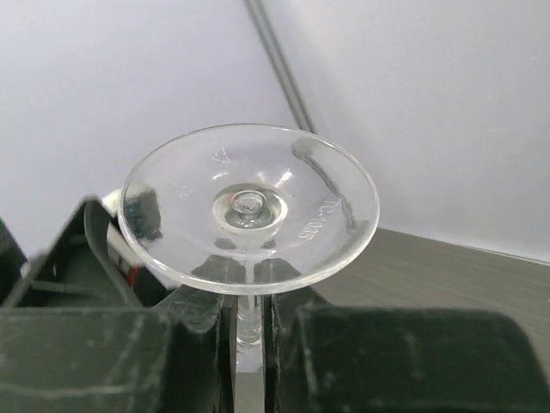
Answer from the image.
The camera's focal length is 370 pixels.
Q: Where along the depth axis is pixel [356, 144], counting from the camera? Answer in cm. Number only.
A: 82.1
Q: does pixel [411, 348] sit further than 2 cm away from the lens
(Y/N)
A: Y
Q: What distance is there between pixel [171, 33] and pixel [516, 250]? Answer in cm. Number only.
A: 74.4
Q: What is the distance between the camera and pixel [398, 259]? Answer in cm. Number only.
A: 78.3
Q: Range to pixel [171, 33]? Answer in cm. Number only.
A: 70.0
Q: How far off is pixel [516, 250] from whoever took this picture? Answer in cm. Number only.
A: 66.5
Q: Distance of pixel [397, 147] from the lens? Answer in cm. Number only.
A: 74.3
